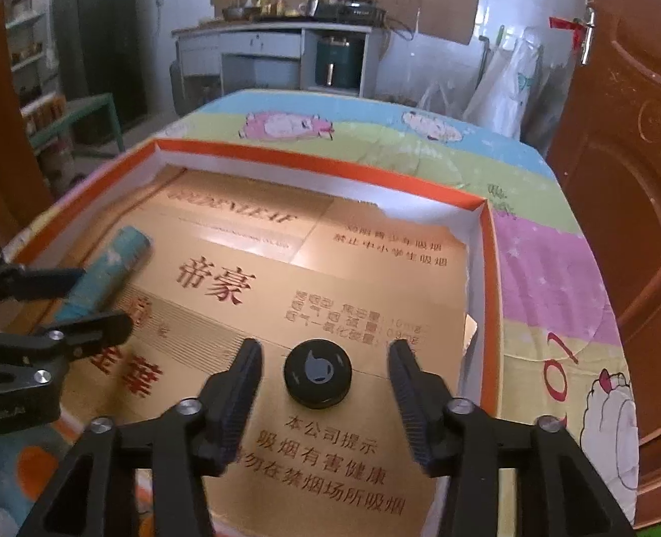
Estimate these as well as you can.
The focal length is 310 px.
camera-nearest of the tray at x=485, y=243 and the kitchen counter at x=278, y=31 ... the tray
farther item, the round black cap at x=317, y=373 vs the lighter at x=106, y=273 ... the lighter
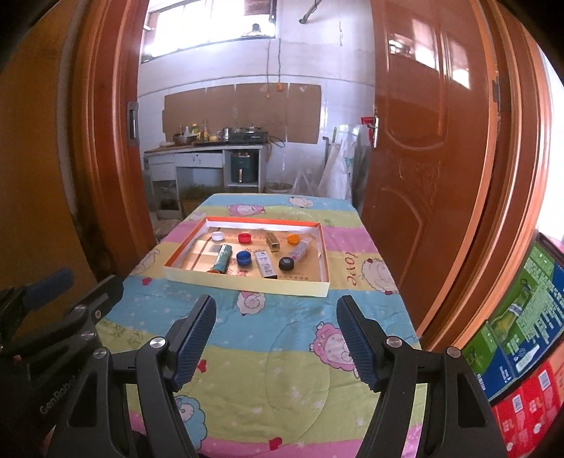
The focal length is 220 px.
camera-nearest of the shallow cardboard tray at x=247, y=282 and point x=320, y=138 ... the shallow cardboard tray at x=247, y=282
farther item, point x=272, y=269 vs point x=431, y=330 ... point x=431, y=330
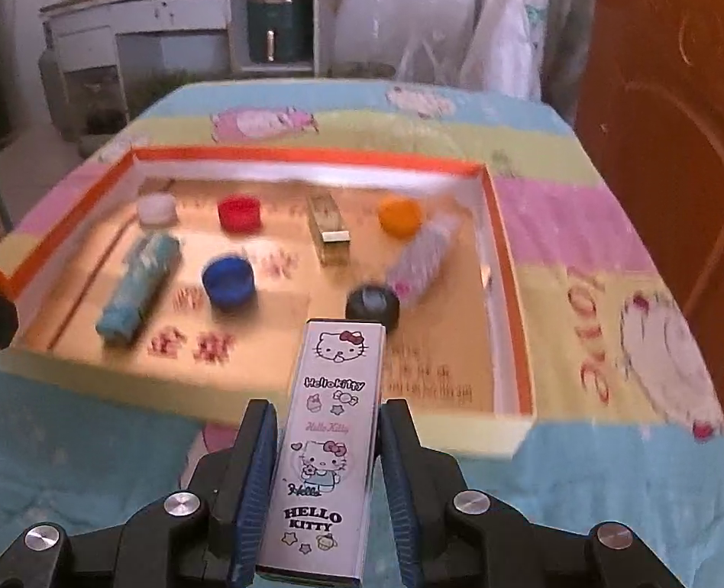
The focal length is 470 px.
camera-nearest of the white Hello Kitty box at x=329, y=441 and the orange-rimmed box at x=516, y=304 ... the white Hello Kitty box
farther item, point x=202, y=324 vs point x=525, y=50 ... point x=525, y=50
